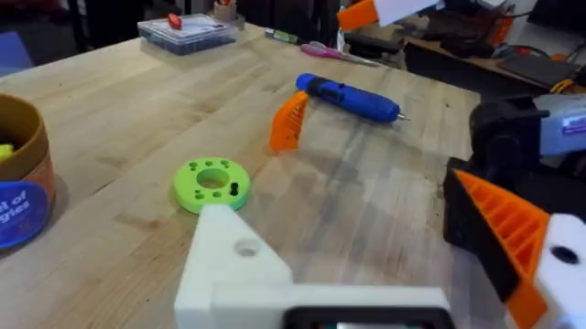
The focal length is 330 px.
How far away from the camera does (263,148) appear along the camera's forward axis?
1.621ft

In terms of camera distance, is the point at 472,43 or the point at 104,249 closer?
the point at 104,249

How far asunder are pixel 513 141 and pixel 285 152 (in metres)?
0.283

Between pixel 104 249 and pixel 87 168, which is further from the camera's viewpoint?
pixel 87 168

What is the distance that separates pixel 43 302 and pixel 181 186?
15.7 cm

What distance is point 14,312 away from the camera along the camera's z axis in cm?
26.2

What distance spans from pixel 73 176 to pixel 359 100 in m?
0.454

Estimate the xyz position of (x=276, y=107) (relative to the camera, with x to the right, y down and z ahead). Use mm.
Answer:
(-26, -110, 603)

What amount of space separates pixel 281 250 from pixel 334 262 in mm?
57

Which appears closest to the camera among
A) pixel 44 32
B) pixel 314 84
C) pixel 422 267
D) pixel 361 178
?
pixel 422 267

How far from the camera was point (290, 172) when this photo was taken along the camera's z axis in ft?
1.506

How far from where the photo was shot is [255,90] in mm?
643

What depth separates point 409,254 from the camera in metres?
0.376

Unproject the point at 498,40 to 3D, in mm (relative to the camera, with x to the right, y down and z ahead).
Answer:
(1126, -690, 1803)

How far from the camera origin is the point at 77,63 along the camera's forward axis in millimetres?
611

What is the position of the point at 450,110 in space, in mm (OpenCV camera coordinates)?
(349, -126, 726)

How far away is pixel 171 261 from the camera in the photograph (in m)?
0.319

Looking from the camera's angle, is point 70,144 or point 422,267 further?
point 70,144

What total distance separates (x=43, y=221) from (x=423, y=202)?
43.9 centimetres

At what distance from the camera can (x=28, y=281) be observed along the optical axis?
28.2cm

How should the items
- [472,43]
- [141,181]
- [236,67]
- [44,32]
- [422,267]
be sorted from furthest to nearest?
[44,32], [472,43], [236,67], [141,181], [422,267]

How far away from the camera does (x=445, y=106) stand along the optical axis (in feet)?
2.425

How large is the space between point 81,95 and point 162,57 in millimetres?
215
